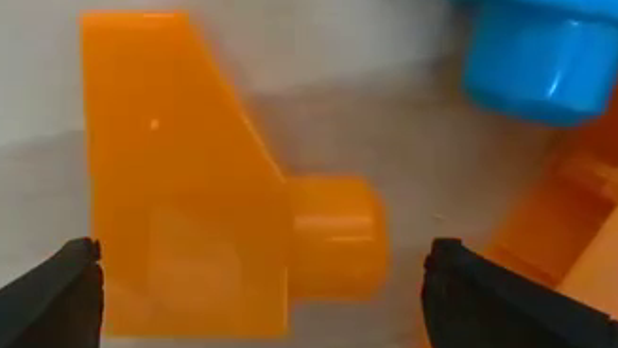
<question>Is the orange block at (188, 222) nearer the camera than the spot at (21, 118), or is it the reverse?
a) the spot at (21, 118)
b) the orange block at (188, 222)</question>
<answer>b</answer>
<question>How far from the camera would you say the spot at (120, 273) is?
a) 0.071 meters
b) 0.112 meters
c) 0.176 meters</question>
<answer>b</answer>
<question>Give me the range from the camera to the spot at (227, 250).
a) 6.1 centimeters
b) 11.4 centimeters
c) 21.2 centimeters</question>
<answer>b</answer>
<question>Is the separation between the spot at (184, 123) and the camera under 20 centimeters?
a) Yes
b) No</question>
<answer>a</answer>
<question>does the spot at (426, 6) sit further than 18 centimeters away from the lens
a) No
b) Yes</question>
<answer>a</answer>
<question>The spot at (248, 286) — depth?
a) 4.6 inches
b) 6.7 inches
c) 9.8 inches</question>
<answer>a</answer>
